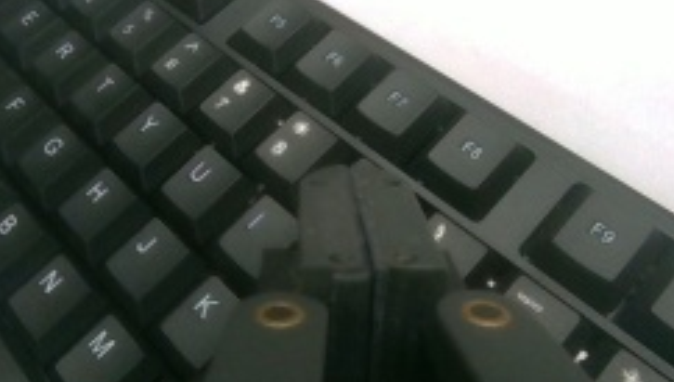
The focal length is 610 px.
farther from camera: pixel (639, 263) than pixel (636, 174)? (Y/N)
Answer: N
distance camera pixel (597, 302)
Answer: 10.9 cm
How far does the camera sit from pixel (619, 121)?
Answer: 14.9 cm
